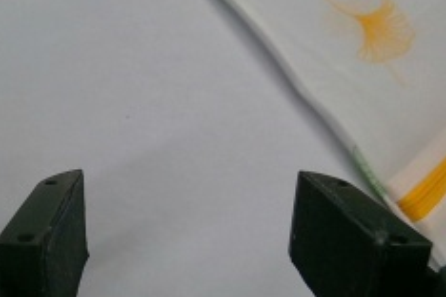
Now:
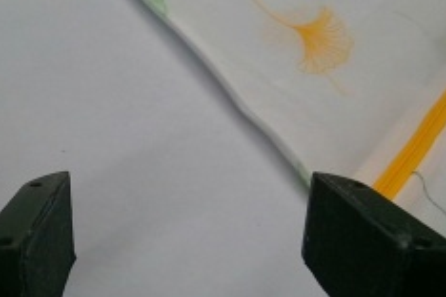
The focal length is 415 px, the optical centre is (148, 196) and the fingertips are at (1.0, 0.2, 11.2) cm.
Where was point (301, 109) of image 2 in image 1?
[359, 95]
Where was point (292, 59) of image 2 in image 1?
[352, 47]
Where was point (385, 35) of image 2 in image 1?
out of view
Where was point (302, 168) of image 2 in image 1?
[357, 153]
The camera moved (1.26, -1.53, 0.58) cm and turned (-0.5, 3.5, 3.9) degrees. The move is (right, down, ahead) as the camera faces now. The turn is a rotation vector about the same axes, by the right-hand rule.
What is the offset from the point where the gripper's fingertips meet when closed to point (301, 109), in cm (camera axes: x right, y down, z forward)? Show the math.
Match in image 1: (359, 95)
Lens distortion: small
Without the rotation = (359, 95) rotated by (0.5, -3.5, -3.9) degrees = (321, 81)
Shift in y = 81 - 109 = -28 px
Pixels from centre = 81 - 196 = -115 px
Depth = (focal length * move down - pixels from centre * move ahead) / shift = (415 * (-1.53) - (-115) * 0.58) / (-28) = (-634.95 - (-66.7)) / (-28) = -568.25 / (-28) = 20.3 cm
Right of the camera = (x - centre x) * depth / focal length = (301 - 148) * 20.3 / 415 = 7.5 cm
Down from the camera = (y - centre y) * depth / focal length = (109 - 196) * 20.3 / 415 = -4.3 cm
Offset = (right, down, depth) - fingertips = (7.5, -4.3, 20.3) - (1.0, 0.2, 11.2) = (6.5, -4.5, 9.1) cm
Between the fingers? no
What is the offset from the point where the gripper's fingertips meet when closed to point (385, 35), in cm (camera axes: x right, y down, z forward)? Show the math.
Match in image 1: out of view, so can't triangulate
Depth ≈ 24.1 cm
Right of the camera ≈ 13.9 cm
Down from the camera ≈ -9.5 cm
Offset = (right, down, depth) - fingertips = (13.9, -9.5, 24.1) - (1.0, 0.2, 11.2) = (12.9, -9.7, 12.9) cm
Between the fingers? no
